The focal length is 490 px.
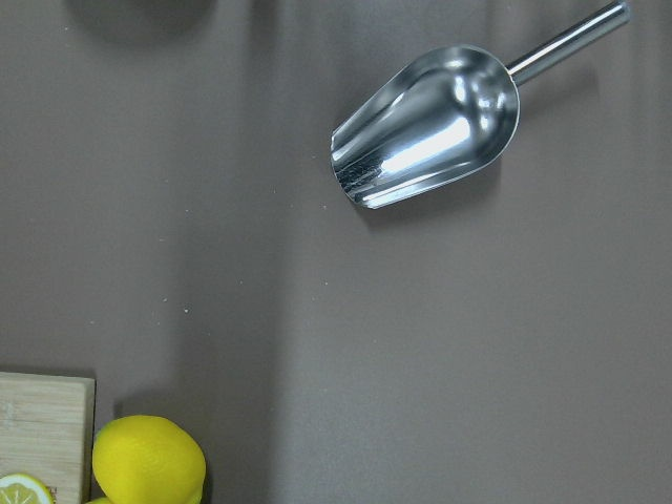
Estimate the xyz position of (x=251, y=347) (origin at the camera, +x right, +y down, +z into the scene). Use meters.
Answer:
(-0.071, 0.080, 0.404)

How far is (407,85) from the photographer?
1.242ft

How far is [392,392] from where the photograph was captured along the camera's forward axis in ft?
1.313

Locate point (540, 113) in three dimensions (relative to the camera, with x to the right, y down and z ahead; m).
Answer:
(0.169, -0.114, 0.404)

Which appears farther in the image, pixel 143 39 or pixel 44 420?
pixel 143 39

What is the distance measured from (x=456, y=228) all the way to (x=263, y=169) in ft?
0.554

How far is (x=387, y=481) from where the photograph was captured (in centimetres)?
39.8

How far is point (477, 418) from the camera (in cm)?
39.8

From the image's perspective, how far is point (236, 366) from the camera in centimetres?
40.4

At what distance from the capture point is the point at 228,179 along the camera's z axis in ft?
1.344

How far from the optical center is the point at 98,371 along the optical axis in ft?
1.335

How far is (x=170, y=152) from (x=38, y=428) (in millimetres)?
248

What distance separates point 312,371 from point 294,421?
0.044m

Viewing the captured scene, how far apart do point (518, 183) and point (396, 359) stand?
7.00 inches

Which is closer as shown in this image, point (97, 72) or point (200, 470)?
point (200, 470)

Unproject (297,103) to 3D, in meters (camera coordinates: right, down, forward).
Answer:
(-0.034, -0.124, 0.411)

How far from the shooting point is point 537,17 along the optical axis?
1.335 ft

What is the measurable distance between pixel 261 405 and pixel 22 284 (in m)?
0.228

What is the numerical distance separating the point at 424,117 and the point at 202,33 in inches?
8.05

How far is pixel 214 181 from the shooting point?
1.345ft
